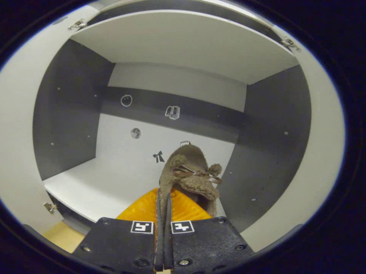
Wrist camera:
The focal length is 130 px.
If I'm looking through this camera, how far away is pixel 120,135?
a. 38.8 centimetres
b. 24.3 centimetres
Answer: a
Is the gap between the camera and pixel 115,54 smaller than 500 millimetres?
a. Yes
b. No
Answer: a
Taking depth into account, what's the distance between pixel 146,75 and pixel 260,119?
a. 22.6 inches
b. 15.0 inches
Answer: b
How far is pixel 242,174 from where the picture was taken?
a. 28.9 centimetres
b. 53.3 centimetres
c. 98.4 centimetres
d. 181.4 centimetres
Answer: a
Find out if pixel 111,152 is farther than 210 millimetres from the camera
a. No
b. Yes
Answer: b
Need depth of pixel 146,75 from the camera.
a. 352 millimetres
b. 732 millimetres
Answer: a
